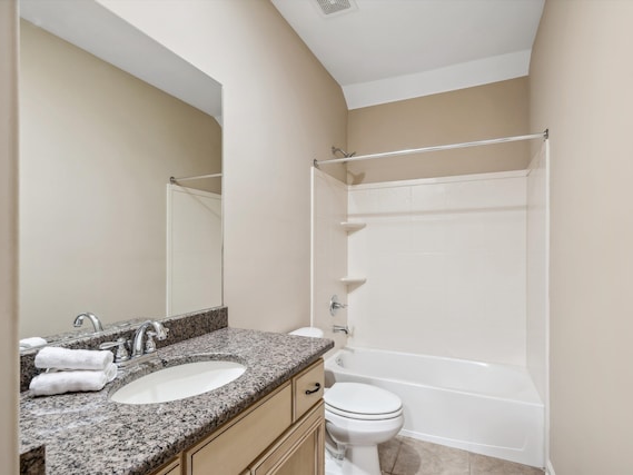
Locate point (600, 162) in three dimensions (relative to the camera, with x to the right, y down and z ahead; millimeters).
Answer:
(960, -252, 1103)

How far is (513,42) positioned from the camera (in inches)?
92.4

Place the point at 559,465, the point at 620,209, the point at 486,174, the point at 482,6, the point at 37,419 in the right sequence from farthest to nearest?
the point at 486,174 → the point at 482,6 → the point at 559,465 → the point at 620,209 → the point at 37,419

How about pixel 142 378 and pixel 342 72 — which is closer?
pixel 142 378

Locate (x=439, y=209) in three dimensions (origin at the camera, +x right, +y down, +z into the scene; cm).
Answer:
(103, -23, 275)

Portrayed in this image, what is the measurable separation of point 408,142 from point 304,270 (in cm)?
151

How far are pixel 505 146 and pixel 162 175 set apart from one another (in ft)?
8.16

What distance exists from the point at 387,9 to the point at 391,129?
107 centimetres

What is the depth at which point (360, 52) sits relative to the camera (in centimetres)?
249

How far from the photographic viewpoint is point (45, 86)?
977mm

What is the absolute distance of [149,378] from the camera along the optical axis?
1.06 meters

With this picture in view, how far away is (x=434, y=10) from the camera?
203 cm

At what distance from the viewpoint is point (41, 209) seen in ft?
3.17

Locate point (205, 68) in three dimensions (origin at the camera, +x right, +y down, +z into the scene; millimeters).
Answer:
(-499, -761, 1521)

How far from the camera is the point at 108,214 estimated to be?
1139 mm

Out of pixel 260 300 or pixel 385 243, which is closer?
pixel 260 300

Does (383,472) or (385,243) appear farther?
(385,243)

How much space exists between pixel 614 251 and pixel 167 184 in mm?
1566

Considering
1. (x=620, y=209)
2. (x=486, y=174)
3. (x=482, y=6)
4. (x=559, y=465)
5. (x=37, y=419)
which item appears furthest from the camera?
(x=486, y=174)

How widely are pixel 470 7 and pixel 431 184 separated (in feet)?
4.04

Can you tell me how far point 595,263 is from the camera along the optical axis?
3.71ft

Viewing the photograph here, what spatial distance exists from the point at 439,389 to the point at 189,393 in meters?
1.63

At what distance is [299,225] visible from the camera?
228cm
